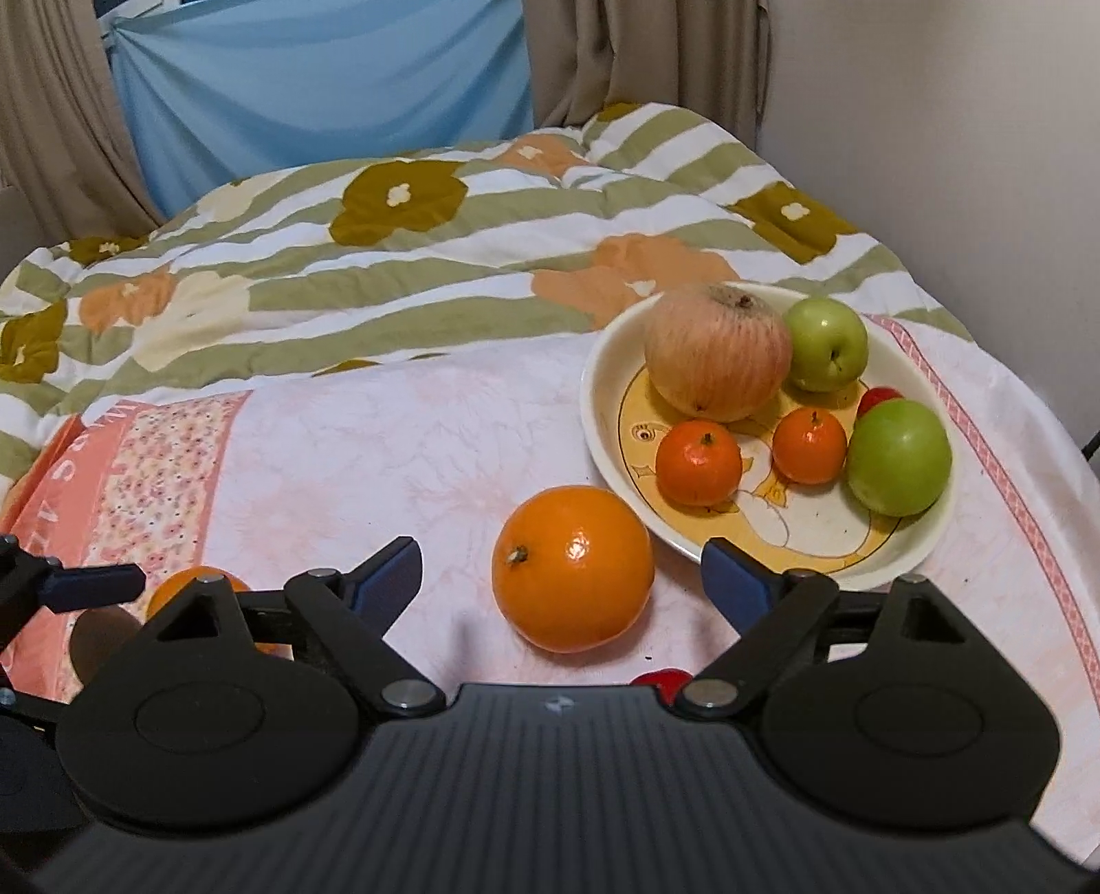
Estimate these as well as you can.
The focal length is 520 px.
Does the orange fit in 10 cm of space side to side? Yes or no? Yes
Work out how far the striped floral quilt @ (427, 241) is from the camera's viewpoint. Around 74 cm.
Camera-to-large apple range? Roughly 21 cm.
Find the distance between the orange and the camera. Depth: 16 cm.
